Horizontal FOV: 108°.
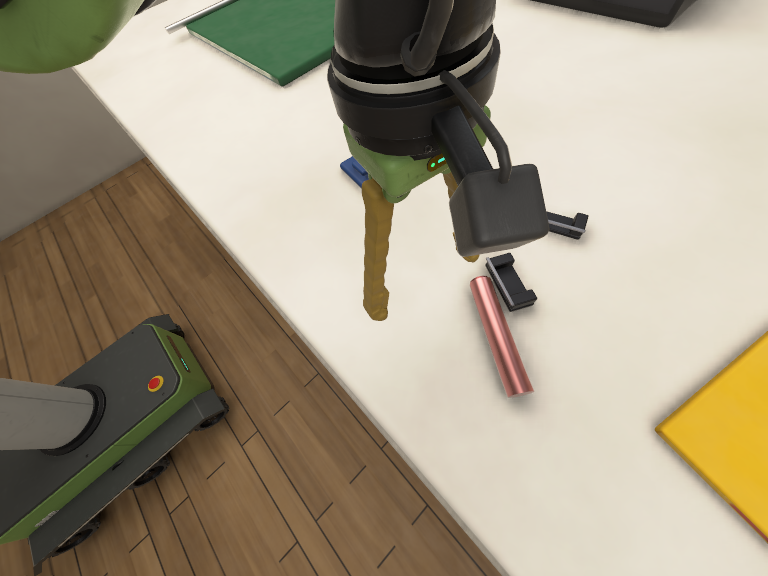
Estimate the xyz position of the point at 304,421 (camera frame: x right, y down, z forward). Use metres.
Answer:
(-0.282, 0.474, 0.997)

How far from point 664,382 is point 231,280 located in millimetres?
1444

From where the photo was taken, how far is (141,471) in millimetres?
844

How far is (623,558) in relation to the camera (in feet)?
0.747

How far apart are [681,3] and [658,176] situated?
435 mm

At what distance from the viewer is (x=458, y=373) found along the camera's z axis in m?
0.308

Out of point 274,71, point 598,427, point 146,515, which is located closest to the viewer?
point 598,427

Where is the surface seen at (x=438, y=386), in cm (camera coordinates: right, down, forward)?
(5.9, 10.6, 30.4)

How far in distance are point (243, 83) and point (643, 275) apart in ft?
2.801

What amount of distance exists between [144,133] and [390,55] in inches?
30.88

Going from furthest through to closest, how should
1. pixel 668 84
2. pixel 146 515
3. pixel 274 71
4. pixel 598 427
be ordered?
pixel 146 515, pixel 274 71, pixel 668 84, pixel 598 427

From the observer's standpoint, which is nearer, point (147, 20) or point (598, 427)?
point (598, 427)

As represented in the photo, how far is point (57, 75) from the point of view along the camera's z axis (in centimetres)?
142.7

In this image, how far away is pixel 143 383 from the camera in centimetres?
88.1

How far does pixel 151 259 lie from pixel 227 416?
0.959m

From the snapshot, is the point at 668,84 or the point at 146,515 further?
the point at 146,515

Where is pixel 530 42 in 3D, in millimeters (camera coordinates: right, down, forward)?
(311, -522, 597)

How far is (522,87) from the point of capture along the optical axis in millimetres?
529

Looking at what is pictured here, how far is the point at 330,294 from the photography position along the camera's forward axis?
1.220 ft

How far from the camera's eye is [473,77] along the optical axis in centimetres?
10.0

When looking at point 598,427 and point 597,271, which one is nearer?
point 598,427

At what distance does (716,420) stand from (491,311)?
0.210 metres

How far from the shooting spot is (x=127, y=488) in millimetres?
887
